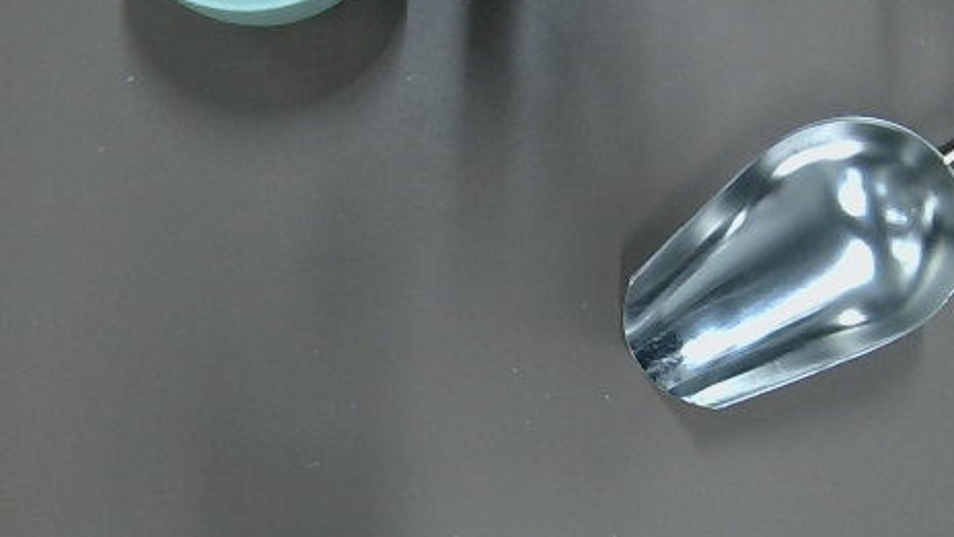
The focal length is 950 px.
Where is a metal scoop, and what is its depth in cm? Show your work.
Location: (833, 245)
Opposite edges: (837, 120), (933, 311)
Apparent size = √((933 - 837)² + (311 - 120)²) = 214 px
Real size ≈ 9.0 cm
Depth = focal length × real size / apparent size = 950 × 9.0 / 214 = 40.0 cm
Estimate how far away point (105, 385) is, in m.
0.434
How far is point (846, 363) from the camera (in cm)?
43.1
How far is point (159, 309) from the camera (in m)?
0.438
